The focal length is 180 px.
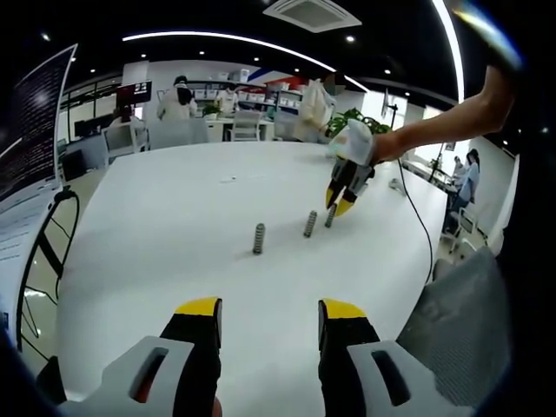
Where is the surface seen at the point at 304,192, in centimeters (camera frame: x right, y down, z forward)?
(9.8, -7.5, 56.4)

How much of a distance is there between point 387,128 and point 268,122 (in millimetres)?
2668

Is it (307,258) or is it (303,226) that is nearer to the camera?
(307,258)

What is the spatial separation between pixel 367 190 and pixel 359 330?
0.728 metres

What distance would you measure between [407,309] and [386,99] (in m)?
2.272

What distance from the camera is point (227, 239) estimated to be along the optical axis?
334 millimetres

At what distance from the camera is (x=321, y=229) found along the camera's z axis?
1.322 ft

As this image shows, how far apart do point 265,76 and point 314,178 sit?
19.285 ft

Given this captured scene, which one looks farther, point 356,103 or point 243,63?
point 356,103

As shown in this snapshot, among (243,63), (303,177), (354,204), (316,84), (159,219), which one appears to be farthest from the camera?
(243,63)

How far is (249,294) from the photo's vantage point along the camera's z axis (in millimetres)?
242

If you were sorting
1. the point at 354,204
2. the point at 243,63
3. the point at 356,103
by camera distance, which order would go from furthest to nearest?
the point at 356,103
the point at 243,63
the point at 354,204

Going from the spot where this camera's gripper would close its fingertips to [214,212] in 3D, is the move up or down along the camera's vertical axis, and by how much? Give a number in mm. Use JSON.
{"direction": "up", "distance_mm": 68}

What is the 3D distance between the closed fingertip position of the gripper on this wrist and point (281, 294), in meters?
0.144

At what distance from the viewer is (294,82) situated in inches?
197.18

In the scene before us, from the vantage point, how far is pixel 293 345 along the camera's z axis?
0.184 meters

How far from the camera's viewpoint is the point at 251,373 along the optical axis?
148 millimetres

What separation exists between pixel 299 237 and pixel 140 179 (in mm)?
562

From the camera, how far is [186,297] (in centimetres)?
21.8

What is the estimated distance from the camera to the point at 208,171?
2.026ft

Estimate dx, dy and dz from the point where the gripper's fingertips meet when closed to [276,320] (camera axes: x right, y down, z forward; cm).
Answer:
(0.1, 7.7, 9.8)

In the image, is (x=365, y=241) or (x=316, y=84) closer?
(x=365, y=241)

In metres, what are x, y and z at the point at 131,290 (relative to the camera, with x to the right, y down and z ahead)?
(-0.213, 0.111, 0.199)

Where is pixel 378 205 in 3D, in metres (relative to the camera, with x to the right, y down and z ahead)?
(0.372, -0.039, 0.574)

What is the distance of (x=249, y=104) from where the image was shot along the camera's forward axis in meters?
4.584

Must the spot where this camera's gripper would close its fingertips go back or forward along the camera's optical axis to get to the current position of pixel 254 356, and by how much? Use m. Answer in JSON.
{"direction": "forward", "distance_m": 0.051}

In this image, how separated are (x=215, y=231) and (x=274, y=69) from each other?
20.997 ft
